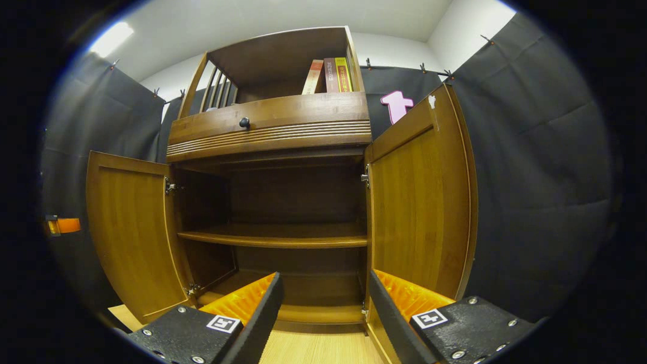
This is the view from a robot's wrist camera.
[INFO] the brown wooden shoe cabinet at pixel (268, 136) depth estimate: 0.418 m
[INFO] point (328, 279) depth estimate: 0.788 m
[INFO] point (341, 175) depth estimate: 0.837 m
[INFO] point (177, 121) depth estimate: 0.438 m
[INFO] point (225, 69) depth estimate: 0.702 m
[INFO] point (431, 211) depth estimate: 0.181 m
